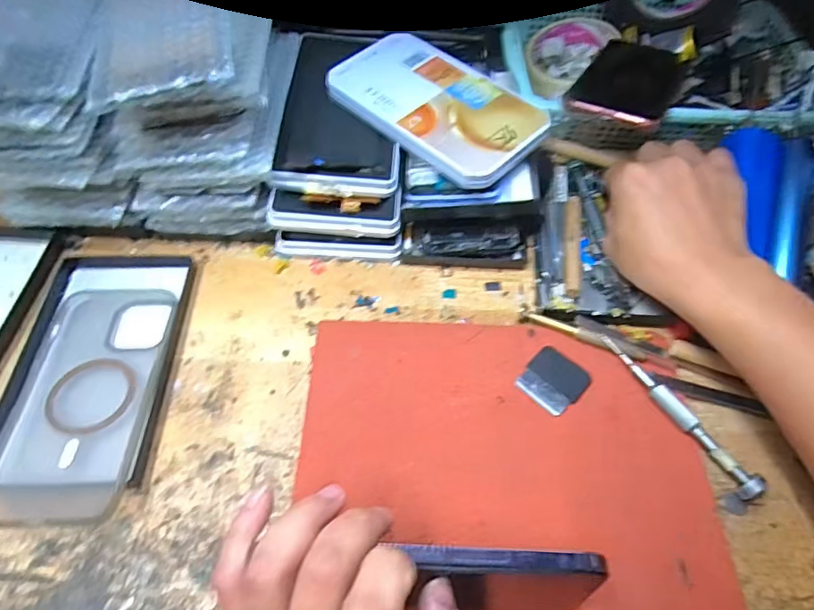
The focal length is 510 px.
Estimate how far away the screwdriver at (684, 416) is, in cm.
33.5
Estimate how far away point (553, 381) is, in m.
0.348
